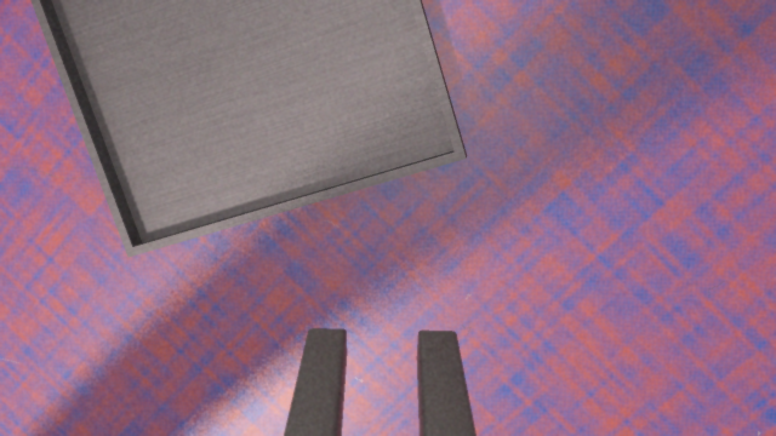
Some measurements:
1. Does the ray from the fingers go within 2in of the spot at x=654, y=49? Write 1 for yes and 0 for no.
0
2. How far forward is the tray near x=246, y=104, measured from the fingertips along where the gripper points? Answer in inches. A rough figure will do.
roughly 8in
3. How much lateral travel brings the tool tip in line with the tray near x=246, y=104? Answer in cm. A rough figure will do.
left 7cm
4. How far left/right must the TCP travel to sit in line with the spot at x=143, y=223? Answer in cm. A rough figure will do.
left 12cm
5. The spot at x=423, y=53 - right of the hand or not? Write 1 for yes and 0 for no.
1
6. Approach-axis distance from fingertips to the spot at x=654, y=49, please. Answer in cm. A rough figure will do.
roughly 19cm
